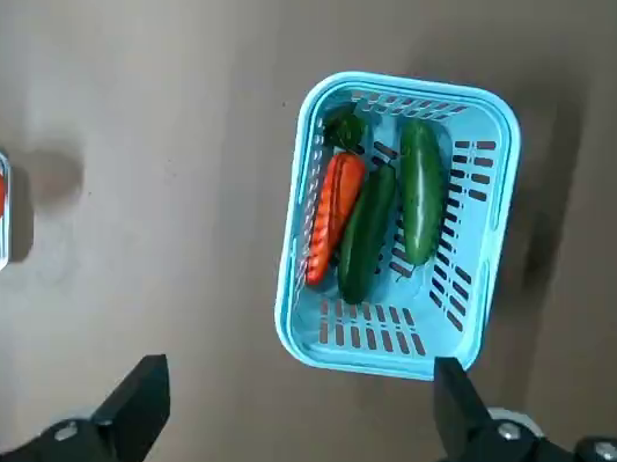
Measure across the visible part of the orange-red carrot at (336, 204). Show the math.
Physical size ≈ 16.4 cm
Opposite edges: (315, 283), (350, 154)
Size in pixels = √((350 − 315)² + (283 − 154)²) = 134 px
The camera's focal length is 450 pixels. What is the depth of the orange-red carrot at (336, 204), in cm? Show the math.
Distance = focal length × physical size / size in pixels = 450 × 16.4 / 134 = 55.1 cm
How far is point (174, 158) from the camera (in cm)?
54.7
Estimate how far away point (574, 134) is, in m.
0.55
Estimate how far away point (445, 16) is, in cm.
52.7
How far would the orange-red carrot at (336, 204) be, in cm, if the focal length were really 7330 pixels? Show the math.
Distance = focal length × physical size / size in pixels = 7330 × 16.4 / 134 = 897.1 cm
